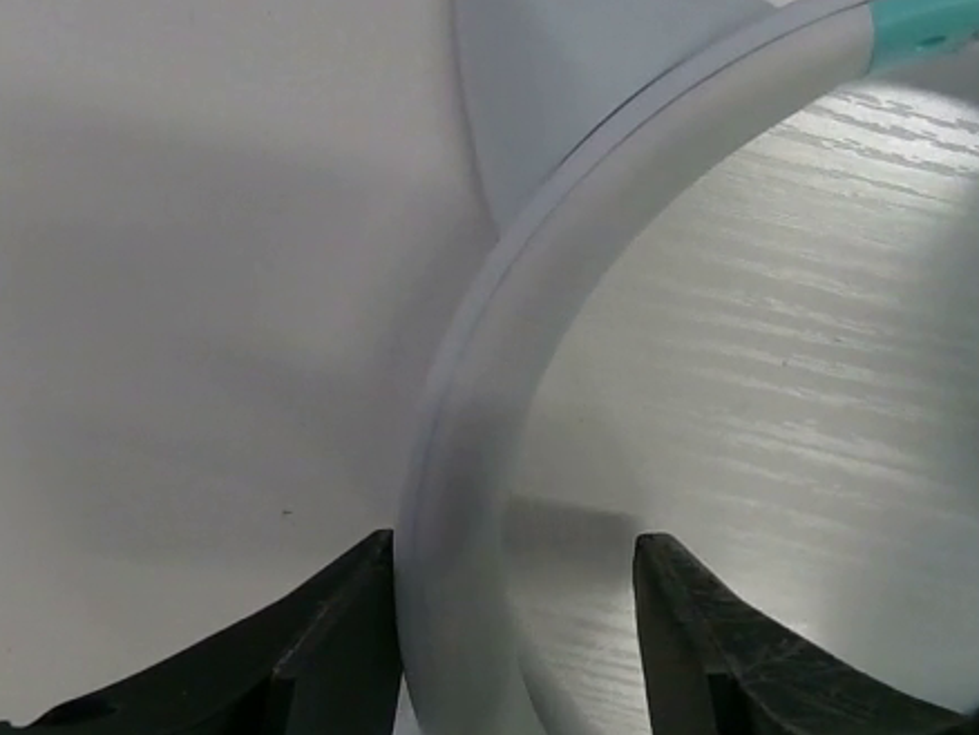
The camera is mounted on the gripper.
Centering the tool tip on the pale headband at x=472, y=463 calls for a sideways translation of 0.7 cm left.
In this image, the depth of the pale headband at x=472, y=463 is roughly 13.5 cm.
